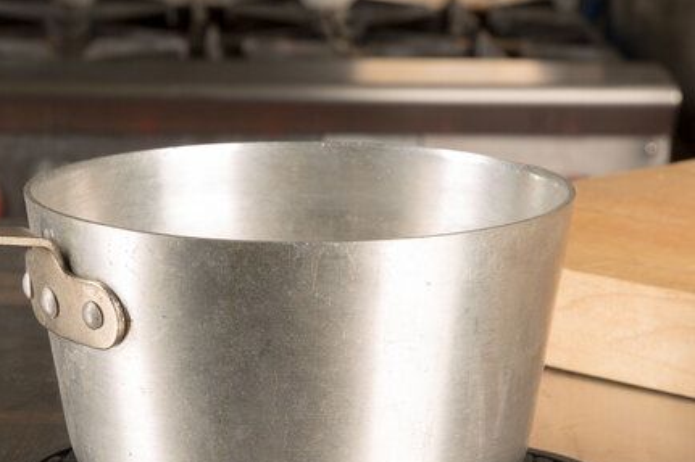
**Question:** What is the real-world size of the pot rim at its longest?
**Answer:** It measures roughly 211mm.

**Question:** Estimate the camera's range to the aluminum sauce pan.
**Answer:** Approximately 908mm.

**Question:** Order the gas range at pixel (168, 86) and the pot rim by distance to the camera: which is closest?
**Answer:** The pot rim is nearer.

